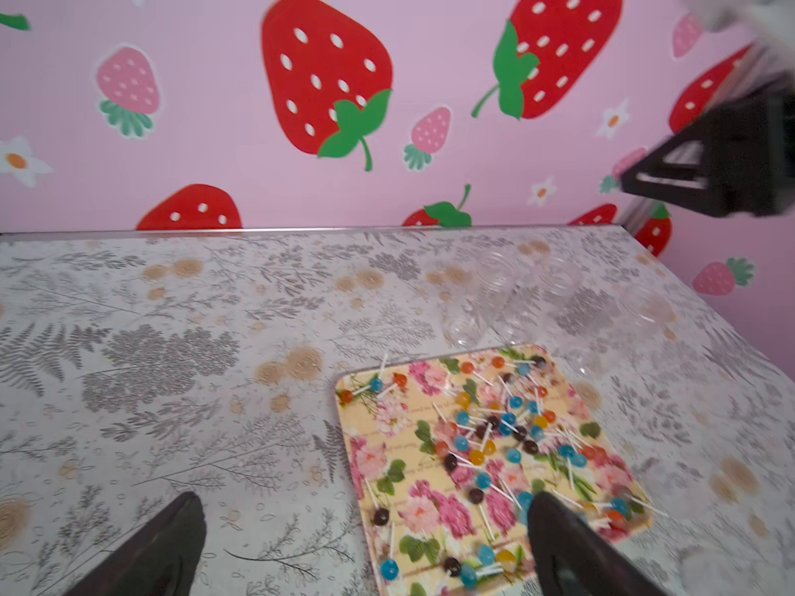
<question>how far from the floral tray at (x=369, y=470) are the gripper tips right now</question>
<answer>Measured from the fingertips, the floral tray at (x=369, y=470) is 256 mm away.</answer>
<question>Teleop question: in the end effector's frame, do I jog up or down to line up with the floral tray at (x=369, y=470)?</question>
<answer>For pointing at the floral tray at (x=369, y=470), the required vertical shift in the end effector's frame is down.</answer>
